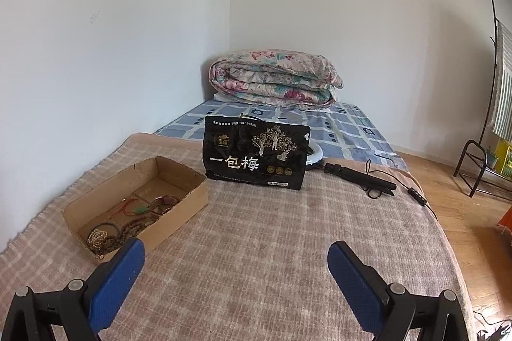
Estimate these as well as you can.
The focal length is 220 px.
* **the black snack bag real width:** 14.5 cm
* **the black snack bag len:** 23.4 cm
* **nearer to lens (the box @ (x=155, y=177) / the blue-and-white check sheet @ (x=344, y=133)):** the box
